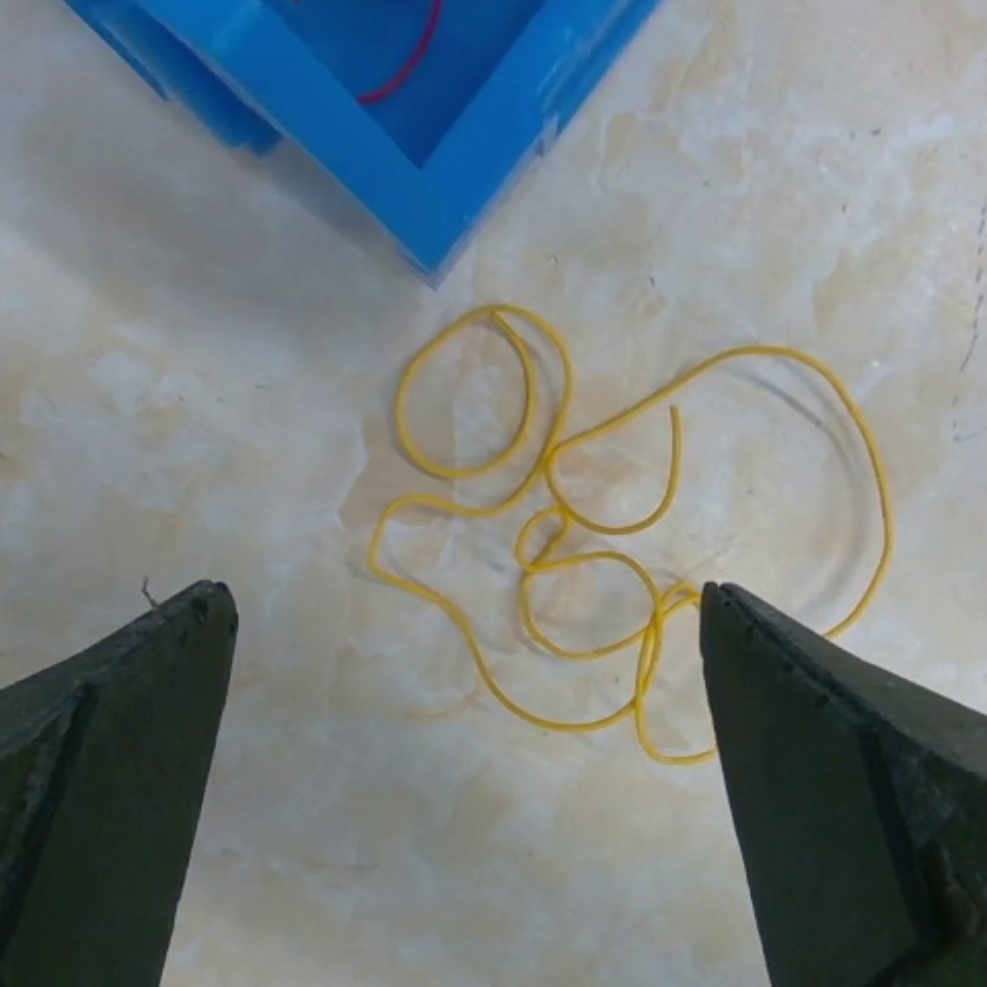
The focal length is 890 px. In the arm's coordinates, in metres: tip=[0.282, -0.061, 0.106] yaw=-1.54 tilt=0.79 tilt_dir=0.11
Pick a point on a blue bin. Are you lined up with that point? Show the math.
Blue bin: at (272, 62)
Going straight down, the gripper lands at: (493, 536)
Error right in the picture ~ -0.026 m
Error up in the picture ~ 0.083 m
Picture right, in the arm's axes = (cos(yaw), sin(yaw)) = (cos(-1.54), sin(-1.54)) = (0.031, -1.000)
Picture up, in the arm's axes = (-sin(yaw), cos(yaw)) = (1.000, 0.031)
Move = error right * picture right + error up * picture up = -0.026 * (0.031, -1.000) + 0.083 * (1.000, 0.031) = (0.082, 0.029) m
Target = tip + move = (0.282, -0.061) + (0.082, 0.029) = (0.364, -0.032) m
Distance to move = sqrt(0.082**2 + 0.029**2) = 0.087 m
Lined up (within 0.02 m)? 0.087 >= 0.02, so no
